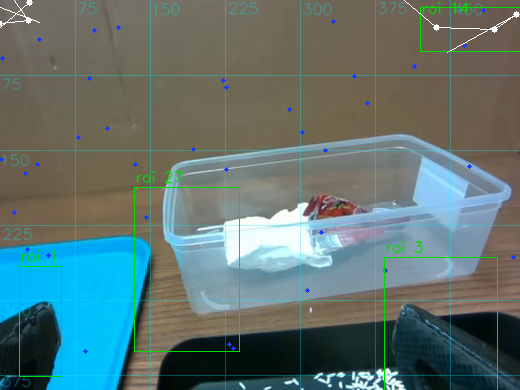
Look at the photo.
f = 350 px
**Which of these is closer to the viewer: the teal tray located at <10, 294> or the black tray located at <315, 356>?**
black tray

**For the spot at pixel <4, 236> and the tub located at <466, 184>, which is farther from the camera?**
spot at pixel <4, 236>

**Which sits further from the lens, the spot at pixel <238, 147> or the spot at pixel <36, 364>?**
spot at pixel <238, 147>

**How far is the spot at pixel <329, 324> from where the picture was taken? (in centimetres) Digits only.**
33.0

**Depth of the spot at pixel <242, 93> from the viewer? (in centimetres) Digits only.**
57.2

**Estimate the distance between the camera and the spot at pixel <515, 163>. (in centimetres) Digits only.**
62.7

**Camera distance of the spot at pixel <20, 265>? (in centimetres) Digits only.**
42.4

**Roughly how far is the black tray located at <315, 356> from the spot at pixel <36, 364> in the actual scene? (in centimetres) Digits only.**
23.4

